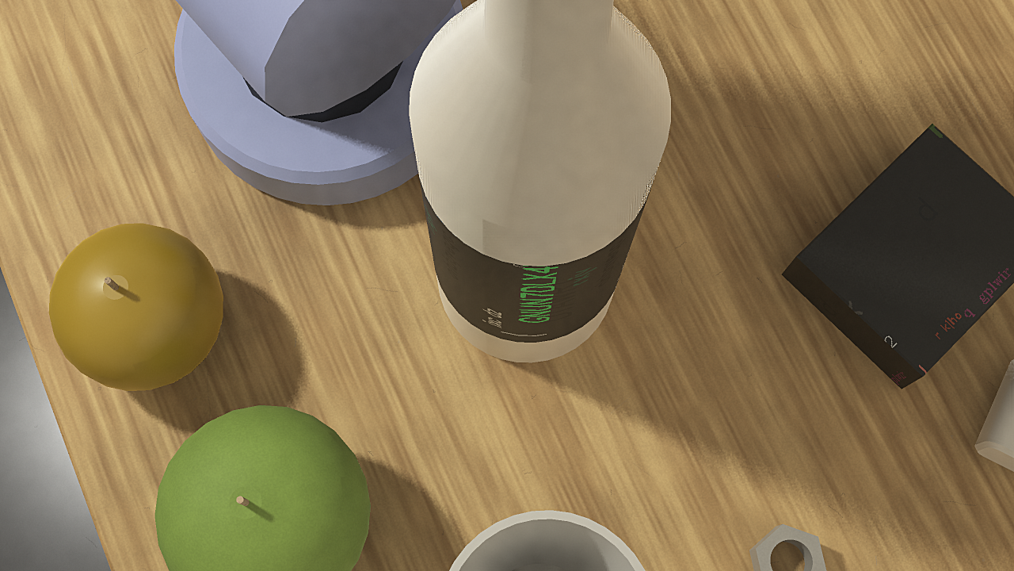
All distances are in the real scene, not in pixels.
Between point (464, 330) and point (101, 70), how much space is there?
0.205 meters

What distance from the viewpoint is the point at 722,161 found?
1.848 feet

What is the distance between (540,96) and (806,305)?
263 mm

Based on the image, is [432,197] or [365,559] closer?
[432,197]

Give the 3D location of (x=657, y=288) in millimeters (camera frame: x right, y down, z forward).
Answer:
(64, 1, 548)

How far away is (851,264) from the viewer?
0.521 m

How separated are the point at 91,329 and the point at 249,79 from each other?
12.6 centimetres

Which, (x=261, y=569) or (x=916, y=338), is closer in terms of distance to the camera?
(x=261, y=569)

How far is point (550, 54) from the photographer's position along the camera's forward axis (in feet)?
0.985

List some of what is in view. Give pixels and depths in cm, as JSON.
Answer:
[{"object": "box", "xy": [912, 258], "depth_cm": 52.2}]

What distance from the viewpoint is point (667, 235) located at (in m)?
0.554

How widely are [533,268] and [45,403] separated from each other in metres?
0.941

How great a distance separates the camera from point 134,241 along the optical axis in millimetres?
492

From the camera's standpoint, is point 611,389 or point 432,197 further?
point 611,389

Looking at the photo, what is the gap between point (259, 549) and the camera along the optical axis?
0.448 meters

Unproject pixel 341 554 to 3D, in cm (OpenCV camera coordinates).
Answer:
(-6.0, 9.8, 46.6)

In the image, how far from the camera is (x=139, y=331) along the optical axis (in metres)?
0.482

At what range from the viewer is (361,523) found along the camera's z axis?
0.475 meters
